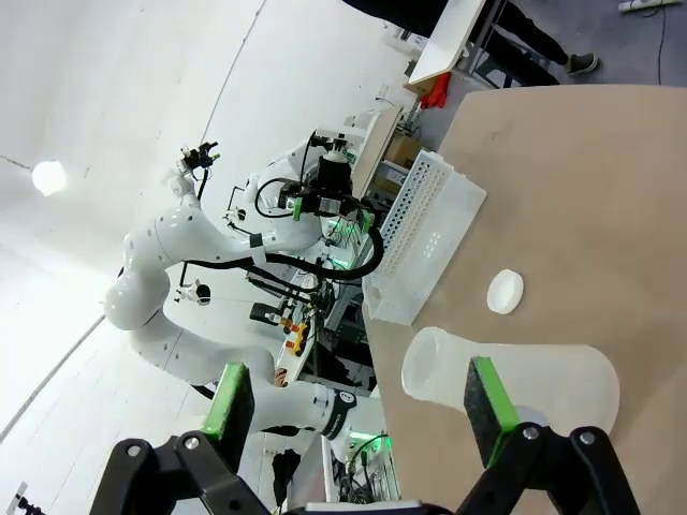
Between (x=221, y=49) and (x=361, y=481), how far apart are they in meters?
4.304

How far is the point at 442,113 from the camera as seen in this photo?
3506 millimetres

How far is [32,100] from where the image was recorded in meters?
3.663

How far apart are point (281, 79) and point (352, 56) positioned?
2.676 feet

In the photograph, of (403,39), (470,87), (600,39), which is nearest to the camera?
(600,39)

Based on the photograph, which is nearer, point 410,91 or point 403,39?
point 403,39

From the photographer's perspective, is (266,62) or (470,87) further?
(266,62)

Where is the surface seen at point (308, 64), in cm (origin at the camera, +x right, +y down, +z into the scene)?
(-39.3, -215.2, 384.7)

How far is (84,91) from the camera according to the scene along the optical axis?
12.346 ft

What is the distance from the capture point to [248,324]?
450.2cm

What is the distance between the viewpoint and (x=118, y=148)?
163.52 inches

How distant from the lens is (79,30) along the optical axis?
337.4 cm

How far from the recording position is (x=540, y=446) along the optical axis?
0.270ft

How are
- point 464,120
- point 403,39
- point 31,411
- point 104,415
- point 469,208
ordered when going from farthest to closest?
1. point 403,39
2. point 104,415
3. point 31,411
4. point 464,120
5. point 469,208

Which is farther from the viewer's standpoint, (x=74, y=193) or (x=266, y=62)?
(x=74, y=193)

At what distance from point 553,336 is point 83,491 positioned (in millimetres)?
3031

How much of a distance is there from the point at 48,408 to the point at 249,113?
141.03 inches

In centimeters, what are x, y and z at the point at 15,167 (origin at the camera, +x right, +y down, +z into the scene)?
(-472.4, -136.6, 402.2)

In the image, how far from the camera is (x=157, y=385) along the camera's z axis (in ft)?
10.348

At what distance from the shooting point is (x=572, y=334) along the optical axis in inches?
12.56

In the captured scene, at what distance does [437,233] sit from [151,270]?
54.7 centimetres

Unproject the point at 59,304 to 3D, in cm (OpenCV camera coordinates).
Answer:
(-294.0, 42.4, 324.5)

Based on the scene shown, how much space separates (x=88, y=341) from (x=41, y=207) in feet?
9.089
